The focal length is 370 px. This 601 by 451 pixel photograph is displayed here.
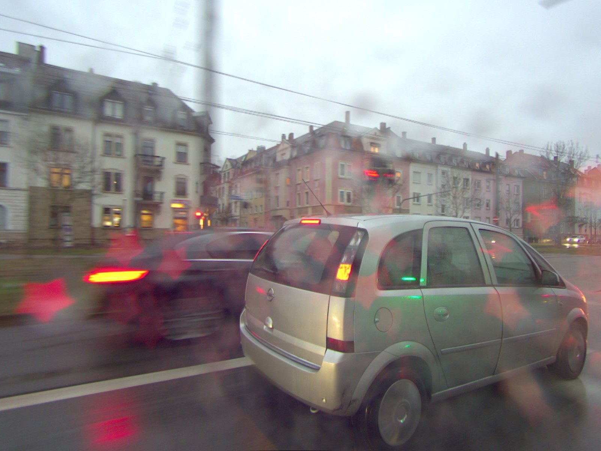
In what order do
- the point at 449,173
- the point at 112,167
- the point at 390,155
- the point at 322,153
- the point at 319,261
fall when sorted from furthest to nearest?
the point at 449,173 > the point at 390,155 > the point at 322,153 > the point at 112,167 > the point at 319,261

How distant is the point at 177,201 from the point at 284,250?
127 feet

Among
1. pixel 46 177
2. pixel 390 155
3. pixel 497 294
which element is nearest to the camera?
pixel 497 294

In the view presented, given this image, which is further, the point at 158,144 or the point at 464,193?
the point at 464,193

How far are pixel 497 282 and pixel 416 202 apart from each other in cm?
5685

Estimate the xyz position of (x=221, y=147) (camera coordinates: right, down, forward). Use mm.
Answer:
(-4241, -3997, 19755)

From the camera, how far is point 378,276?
236cm

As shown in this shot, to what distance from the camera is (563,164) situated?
37929mm

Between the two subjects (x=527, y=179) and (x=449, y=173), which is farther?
(x=527, y=179)

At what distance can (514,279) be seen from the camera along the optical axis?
322 centimetres

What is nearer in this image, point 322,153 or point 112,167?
point 112,167

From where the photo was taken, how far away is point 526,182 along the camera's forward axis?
252 feet

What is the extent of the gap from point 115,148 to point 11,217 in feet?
42.0

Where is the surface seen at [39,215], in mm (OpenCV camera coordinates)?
(-23251, -810, 32534)

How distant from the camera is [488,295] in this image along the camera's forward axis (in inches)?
122

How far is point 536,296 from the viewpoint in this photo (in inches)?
140

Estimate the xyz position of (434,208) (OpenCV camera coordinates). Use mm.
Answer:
(21432, -2567, 59517)

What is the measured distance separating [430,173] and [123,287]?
59.9m

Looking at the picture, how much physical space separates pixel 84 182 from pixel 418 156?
45.3 meters

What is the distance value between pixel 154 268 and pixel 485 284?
364 cm

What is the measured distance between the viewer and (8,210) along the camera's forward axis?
31.3 metres

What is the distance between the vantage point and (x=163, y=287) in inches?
177

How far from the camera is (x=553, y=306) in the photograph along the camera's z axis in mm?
3621
